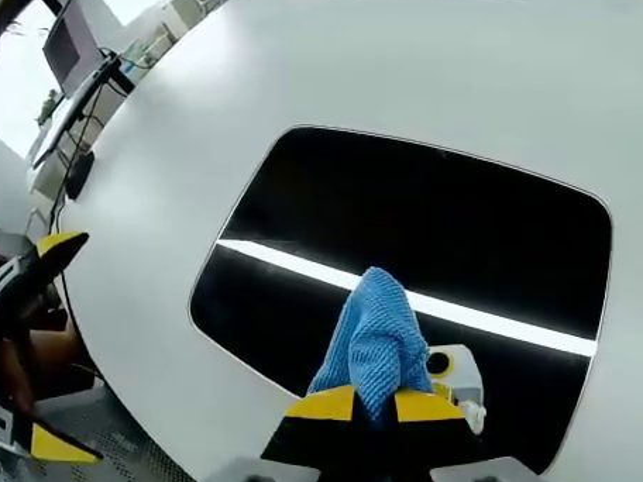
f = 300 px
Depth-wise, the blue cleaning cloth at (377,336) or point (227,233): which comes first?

The nearer one is the blue cleaning cloth at (377,336).

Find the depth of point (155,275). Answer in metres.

Its depth is about 0.217 metres.

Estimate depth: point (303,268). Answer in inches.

Close to 6.5 inches.

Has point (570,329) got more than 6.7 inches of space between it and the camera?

No

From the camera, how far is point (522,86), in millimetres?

168 millimetres, roughly.

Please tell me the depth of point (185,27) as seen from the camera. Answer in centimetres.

Maybe 281.8 centimetres.

